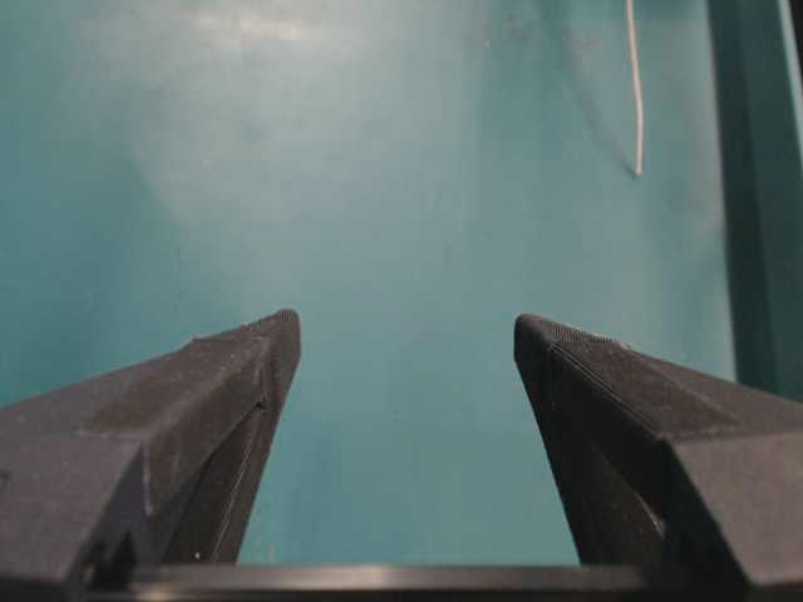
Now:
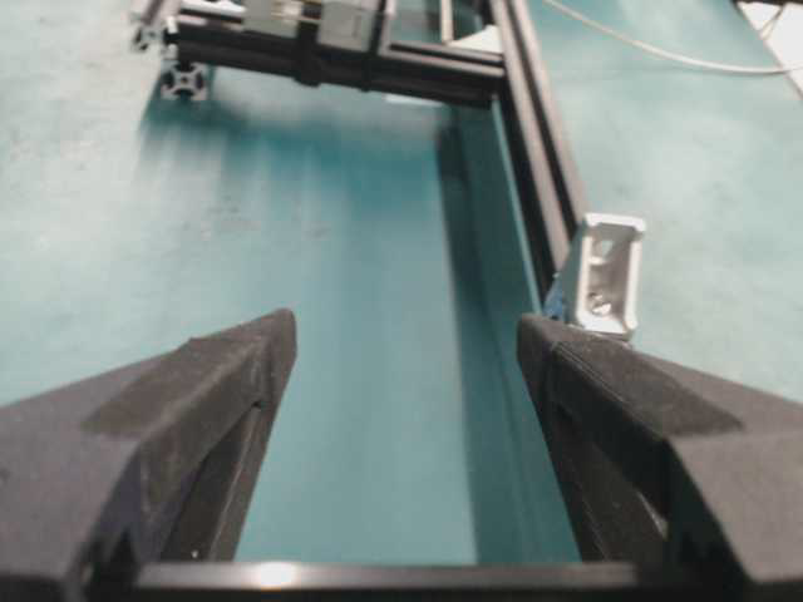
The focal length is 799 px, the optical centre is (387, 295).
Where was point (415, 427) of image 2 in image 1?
[680, 237]
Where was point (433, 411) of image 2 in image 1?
[697, 224]
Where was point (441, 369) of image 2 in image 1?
[705, 184]
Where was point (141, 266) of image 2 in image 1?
[432, 74]
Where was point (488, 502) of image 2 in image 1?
[743, 308]
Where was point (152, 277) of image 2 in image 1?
[443, 86]
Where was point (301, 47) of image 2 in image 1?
out of view
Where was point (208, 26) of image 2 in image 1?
out of view
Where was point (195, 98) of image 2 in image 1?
out of view
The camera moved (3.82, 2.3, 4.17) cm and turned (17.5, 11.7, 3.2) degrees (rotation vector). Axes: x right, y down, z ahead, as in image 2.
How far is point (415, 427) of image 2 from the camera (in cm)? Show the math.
Match in image 1: (680, 237)
Lens distortion: small
Corrected for the turn = (680, 237) rotated by (-17.5, -11.7, -3.2) degrees = (512, 470)
Shift in x = 512 - 415 = 97 px
Pixels from centre = 512 - 387 = 125 px
Depth = (focal length * move right - pixels from centre * move ahead) / shift = (799 * 3.82 - 125 * 4.17) / 97 = (3052.18 - 521.25) / 97 = 2530.93 / 97 = 26.1 cm
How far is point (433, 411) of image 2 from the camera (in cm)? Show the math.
Match in image 1: (697, 224)
Lens distortion: small
Corrected for the turn = (697, 224) rotated by (-17.5, -11.7, -3.2) degrees = (526, 457)
Shift in x = 526 - 433 = 93 px
Pixels from centre = 526 - 387 = 139 px
Depth = (focal length * move right - pixels from centre * move ahead) / shift = (799 * 3.82 - 139 * 4.17) / 93 = (3052.18 - 579.63) / 93 = 2472.55 / 93 = 26.6 cm
